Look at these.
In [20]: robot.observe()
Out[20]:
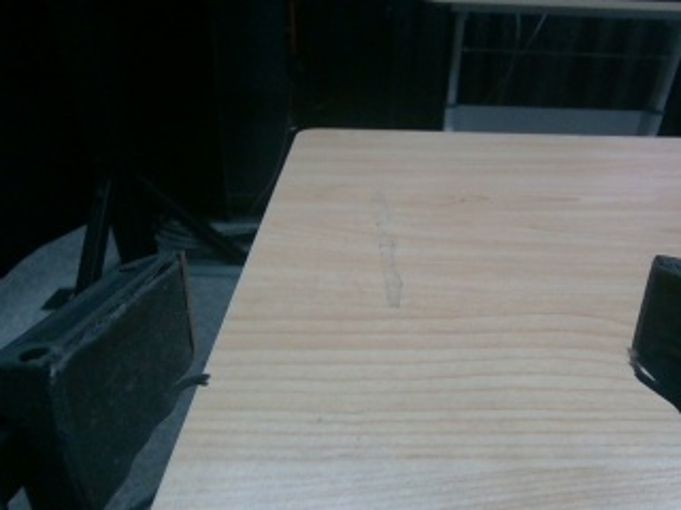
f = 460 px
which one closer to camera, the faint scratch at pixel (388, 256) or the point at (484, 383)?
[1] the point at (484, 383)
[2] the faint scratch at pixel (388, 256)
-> [1]
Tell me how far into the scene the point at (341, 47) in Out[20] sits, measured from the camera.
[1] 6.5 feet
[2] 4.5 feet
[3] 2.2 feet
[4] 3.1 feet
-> [2]
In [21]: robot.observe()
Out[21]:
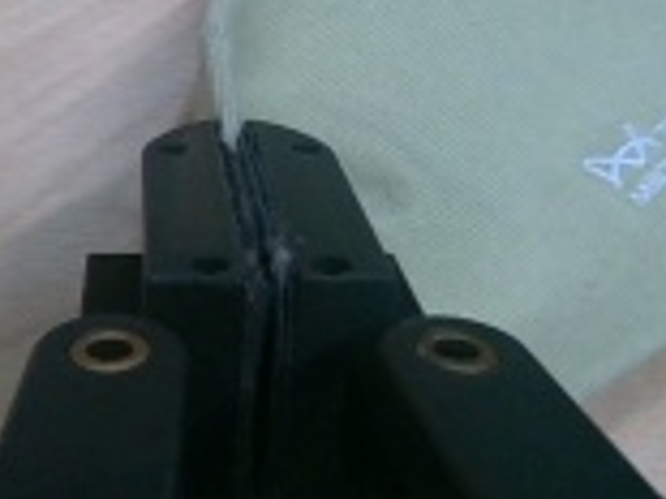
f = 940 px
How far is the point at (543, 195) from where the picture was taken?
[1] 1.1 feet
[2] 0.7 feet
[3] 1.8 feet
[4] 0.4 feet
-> [4]
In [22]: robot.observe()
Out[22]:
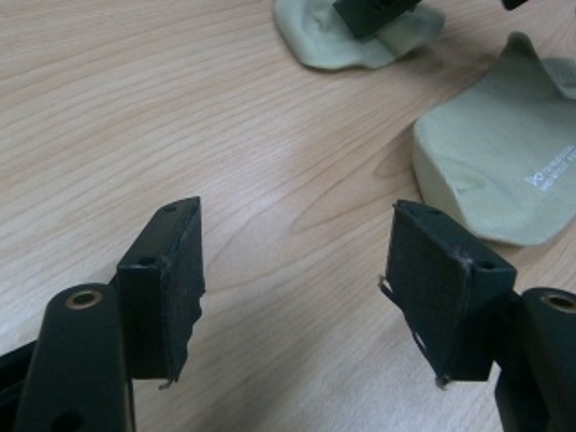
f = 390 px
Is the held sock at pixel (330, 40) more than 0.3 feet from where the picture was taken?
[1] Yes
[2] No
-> [1]
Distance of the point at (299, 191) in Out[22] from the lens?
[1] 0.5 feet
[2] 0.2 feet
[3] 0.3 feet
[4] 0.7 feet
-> [1]
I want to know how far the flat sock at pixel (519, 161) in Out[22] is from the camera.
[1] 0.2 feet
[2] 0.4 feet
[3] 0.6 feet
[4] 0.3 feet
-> [3]
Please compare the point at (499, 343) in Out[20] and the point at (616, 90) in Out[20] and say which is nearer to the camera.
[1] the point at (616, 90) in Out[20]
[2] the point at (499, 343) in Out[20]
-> [2]
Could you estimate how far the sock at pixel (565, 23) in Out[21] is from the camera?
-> 0.5 feet.
